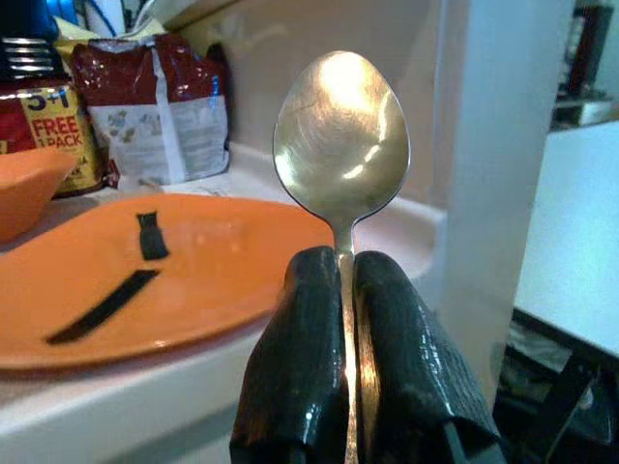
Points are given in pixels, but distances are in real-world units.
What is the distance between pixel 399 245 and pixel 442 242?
31 millimetres

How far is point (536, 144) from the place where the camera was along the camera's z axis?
10.39 inches

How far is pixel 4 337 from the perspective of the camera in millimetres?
183

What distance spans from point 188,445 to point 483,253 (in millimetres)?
220

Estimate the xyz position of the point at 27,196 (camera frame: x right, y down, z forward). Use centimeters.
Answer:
(-21.2, -2.6, 28.9)

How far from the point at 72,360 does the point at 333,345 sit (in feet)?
0.505

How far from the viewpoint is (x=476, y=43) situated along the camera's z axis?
0.208 meters

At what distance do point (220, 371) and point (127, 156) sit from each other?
354 mm

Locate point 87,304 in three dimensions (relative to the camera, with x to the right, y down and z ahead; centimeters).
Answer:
(-12.3, 4.0, 21.3)

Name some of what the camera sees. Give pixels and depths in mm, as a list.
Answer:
- spoon [341,130]: 122 mm

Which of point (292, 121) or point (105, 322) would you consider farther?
point (105, 322)

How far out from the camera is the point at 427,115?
0.242 meters

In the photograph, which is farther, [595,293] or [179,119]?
[179,119]

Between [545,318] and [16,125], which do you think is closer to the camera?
[545,318]

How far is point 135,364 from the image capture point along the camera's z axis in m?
0.175

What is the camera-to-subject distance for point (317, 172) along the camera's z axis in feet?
0.401

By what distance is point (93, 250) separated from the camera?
0.903ft

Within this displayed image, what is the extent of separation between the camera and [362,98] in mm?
123
